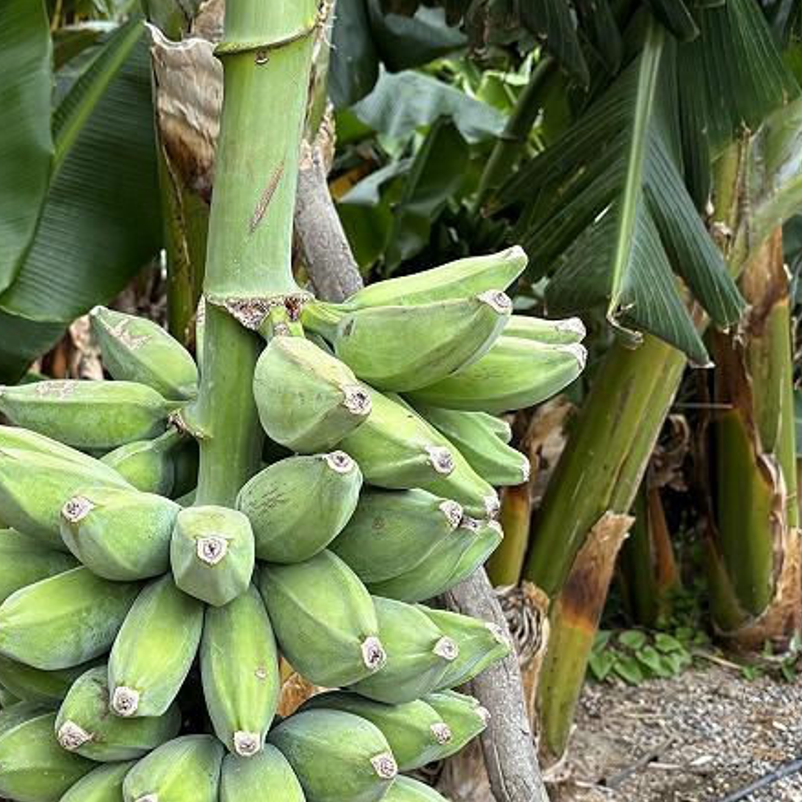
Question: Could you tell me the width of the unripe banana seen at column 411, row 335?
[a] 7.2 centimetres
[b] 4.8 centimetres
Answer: b

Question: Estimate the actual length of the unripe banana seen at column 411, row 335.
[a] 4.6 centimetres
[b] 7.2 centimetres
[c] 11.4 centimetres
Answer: c

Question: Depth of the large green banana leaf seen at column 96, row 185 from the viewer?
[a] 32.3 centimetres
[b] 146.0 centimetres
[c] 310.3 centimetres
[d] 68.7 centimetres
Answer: b

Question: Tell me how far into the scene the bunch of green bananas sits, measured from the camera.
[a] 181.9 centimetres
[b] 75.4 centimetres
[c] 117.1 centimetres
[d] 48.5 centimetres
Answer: b

